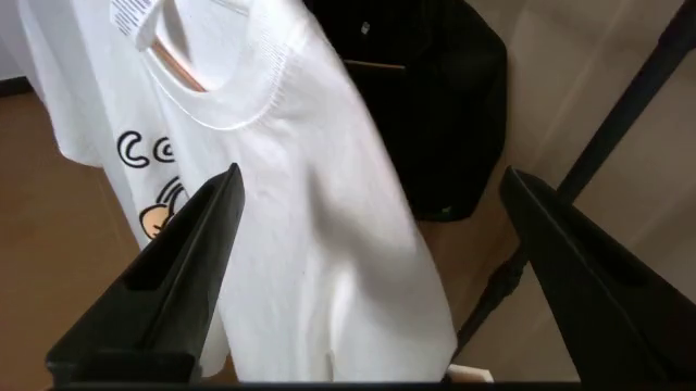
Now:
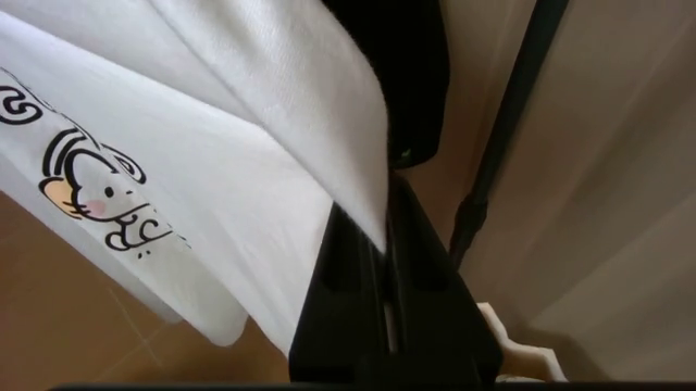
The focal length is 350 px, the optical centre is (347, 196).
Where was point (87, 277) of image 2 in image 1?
[115, 257]
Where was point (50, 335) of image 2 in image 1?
[71, 304]
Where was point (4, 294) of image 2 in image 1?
[40, 256]
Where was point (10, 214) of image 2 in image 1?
[61, 183]
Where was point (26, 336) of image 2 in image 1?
[50, 300]
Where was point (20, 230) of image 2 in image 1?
[66, 200]
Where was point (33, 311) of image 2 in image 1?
[61, 277]
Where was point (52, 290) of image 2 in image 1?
[82, 262]
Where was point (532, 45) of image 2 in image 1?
[593, 154]
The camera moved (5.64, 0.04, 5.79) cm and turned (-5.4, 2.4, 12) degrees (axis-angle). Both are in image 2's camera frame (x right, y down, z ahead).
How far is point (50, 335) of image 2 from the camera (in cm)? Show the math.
Same point in image 1: (71, 304)
Lens distortion: too large to triangulate
Depth by eye ≈ 107.7 cm
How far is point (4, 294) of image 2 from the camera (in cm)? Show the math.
Same point in image 1: (40, 256)
Lens distortion: too large to triangulate
Depth by eye ≈ 116.5 cm
